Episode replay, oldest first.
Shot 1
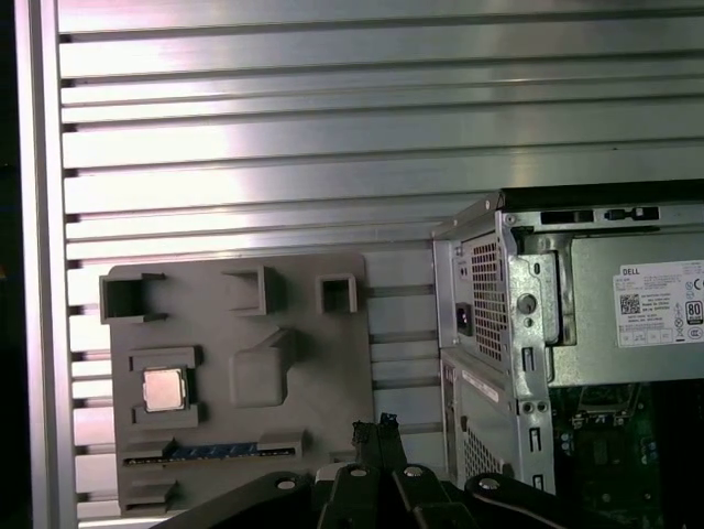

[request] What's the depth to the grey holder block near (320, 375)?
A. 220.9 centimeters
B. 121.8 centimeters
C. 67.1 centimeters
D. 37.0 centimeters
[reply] D
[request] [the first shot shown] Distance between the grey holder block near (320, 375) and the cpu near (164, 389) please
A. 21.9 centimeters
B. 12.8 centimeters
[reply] B
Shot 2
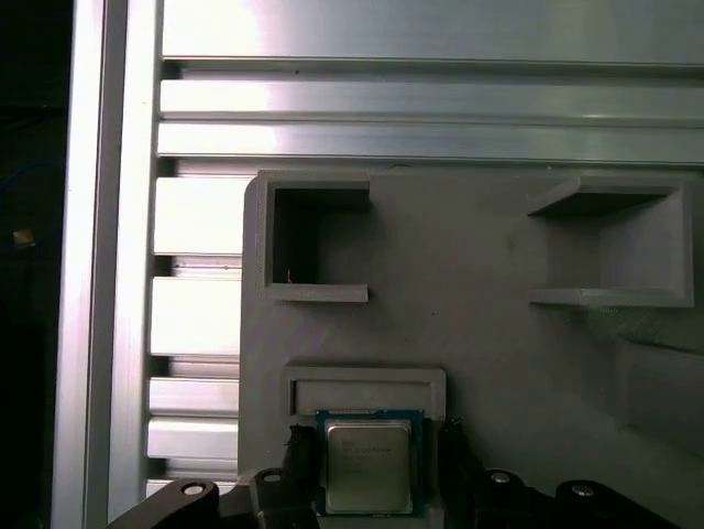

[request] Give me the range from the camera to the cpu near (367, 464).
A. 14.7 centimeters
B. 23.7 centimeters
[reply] A
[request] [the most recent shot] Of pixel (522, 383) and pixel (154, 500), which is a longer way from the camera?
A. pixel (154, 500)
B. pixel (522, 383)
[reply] B
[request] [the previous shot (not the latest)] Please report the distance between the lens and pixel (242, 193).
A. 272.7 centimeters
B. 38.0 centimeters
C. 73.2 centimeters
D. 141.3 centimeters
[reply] B
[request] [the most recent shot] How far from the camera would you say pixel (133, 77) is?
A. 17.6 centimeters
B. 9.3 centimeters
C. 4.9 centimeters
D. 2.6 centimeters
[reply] A
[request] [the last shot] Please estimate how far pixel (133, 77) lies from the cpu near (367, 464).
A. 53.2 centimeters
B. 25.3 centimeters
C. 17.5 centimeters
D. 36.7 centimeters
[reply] C
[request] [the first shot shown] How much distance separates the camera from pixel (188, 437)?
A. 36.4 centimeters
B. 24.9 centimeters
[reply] A
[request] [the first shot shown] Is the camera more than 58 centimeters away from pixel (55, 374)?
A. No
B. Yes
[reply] A
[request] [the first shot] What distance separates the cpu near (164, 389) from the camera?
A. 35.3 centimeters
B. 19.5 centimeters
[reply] A
